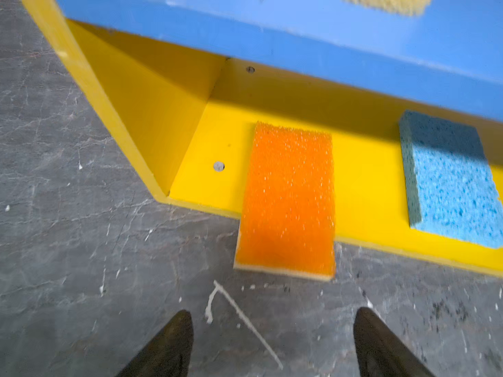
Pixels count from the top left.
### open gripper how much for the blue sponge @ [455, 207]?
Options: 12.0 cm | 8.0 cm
8.0 cm

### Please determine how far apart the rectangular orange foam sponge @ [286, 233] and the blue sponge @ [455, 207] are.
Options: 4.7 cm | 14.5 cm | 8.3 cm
14.5 cm

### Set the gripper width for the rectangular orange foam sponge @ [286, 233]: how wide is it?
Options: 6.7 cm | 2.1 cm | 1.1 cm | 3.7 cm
6.7 cm

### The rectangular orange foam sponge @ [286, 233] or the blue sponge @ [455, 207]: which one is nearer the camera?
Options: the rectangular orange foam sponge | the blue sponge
the rectangular orange foam sponge

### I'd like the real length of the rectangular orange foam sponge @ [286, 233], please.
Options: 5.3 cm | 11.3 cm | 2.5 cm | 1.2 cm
11.3 cm

